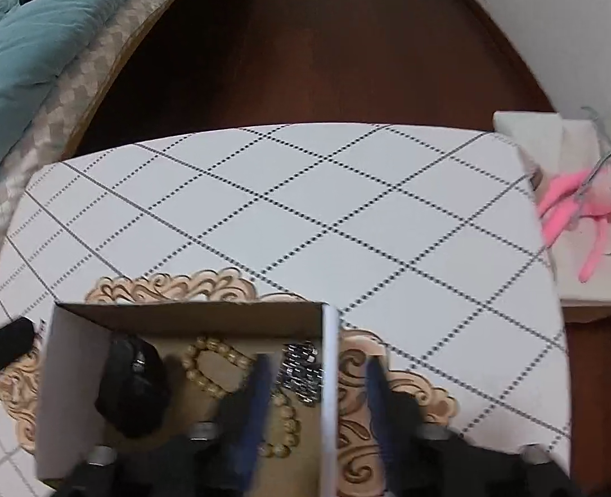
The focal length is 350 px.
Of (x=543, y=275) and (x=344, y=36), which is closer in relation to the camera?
(x=543, y=275)

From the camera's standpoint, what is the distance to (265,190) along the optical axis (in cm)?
27.5

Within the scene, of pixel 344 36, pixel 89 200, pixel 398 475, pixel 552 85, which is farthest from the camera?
pixel 344 36

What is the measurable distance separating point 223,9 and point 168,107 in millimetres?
734

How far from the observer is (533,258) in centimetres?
22.5

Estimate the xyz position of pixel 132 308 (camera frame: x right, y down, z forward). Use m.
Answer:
(-0.096, 0.031, 0.173)

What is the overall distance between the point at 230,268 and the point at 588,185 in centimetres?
63.6

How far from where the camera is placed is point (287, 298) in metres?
0.234

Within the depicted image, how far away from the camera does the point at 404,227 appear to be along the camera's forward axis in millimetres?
248

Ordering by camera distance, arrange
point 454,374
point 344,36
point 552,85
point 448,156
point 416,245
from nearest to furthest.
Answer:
point 454,374, point 416,245, point 448,156, point 552,85, point 344,36

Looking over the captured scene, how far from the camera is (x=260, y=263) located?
0.247 meters

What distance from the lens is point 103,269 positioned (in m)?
0.262

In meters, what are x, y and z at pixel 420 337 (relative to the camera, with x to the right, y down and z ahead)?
(0.075, 0.057, 0.212)

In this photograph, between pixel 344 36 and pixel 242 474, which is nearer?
pixel 242 474

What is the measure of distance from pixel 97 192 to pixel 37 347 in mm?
162

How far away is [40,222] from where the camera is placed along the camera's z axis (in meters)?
0.300

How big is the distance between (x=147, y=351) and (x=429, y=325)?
0.179 metres

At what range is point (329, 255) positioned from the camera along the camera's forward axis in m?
0.244

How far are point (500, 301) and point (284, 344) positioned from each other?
0.502 ft

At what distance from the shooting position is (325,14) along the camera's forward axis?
3.909ft

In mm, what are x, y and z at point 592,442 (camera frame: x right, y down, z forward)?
(618, 401, 462)

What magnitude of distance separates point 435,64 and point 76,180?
3.599ft

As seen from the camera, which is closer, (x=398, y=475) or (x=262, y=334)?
(x=398, y=475)
